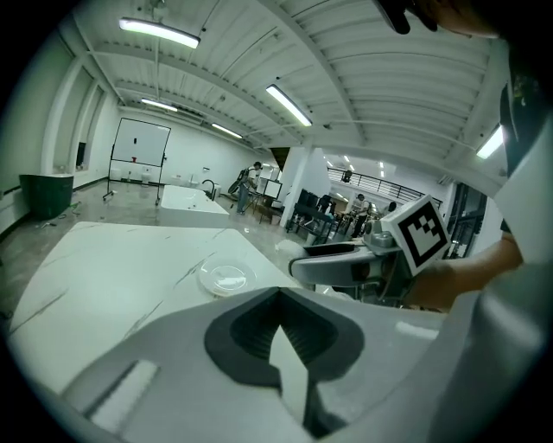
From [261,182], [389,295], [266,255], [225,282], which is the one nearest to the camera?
[389,295]

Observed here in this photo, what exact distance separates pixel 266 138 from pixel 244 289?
5499 mm

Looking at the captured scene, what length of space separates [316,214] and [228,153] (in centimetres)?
419.7

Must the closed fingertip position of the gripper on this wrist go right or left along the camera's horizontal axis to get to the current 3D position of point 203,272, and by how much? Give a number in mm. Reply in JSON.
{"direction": "left", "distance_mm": 208}

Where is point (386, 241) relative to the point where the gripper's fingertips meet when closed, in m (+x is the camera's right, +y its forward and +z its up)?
(0.115, 0.012, 0.031)

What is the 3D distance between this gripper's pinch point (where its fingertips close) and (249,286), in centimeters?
26.4

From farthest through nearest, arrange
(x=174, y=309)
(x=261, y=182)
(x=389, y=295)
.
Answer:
1. (x=261, y=182)
2. (x=174, y=309)
3. (x=389, y=295)

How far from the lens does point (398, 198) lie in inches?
179.28

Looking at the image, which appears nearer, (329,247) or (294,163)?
(329,247)

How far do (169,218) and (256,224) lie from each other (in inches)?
93.04

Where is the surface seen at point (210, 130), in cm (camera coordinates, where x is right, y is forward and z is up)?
(-246.7, 388.5, 336.7)

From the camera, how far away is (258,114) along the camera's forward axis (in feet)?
10.009

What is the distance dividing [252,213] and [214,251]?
4035 mm

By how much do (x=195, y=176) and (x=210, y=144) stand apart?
4.492ft

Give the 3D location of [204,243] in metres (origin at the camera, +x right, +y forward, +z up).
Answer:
(-0.278, 0.453, -0.082)

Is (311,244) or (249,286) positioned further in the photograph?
(311,244)

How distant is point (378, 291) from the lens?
4.75 inches

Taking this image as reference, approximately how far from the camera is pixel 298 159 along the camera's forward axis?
13.430 feet

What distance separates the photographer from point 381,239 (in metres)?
0.128

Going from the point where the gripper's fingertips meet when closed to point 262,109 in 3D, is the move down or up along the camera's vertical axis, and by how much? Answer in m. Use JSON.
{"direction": "up", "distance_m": 2.773}

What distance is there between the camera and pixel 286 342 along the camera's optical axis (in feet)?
0.684

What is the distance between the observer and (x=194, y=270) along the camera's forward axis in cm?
31.2

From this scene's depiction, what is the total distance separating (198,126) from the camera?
3618 mm

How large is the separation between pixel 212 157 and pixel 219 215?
420.8 centimetres

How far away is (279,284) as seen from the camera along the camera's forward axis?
38.0cm

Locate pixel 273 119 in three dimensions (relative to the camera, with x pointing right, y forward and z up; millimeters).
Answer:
(-111, 2864, 2643)

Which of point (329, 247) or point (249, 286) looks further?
point (249, 286)
